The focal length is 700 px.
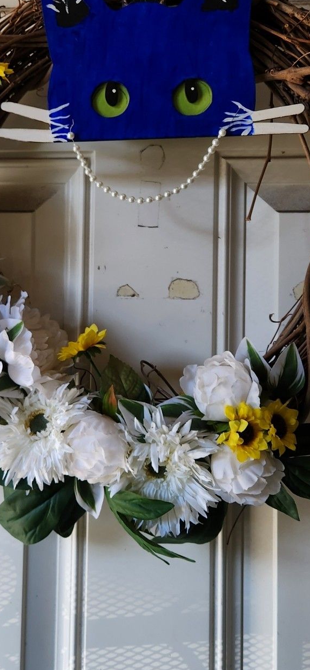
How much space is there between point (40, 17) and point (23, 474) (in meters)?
0.52

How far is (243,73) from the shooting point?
2.45ft

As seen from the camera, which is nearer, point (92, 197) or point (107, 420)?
point (107, 420)

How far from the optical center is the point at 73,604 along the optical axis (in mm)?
863

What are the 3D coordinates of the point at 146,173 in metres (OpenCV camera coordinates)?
(-0.01, -0.20, 0.87)

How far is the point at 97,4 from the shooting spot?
76 cm

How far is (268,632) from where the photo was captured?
851 mm

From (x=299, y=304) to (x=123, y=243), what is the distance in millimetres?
239

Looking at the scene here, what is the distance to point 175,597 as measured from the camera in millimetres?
852

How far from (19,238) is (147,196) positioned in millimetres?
174

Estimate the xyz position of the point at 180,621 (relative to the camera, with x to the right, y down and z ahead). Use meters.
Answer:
(0.03, 0.35, 0.85)

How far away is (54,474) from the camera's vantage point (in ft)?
2.36

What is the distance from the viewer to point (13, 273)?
0.90 metres

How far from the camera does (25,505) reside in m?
0.79

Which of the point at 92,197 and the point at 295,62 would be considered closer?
the point at 295,62

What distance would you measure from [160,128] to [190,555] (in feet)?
1.63

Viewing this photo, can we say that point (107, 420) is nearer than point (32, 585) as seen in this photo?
Yes

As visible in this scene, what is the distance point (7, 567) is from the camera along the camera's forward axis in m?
0.88

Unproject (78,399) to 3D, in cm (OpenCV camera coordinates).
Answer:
(-8, 7, 74)

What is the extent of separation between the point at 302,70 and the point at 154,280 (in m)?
0.29

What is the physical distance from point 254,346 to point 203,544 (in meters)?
0.25
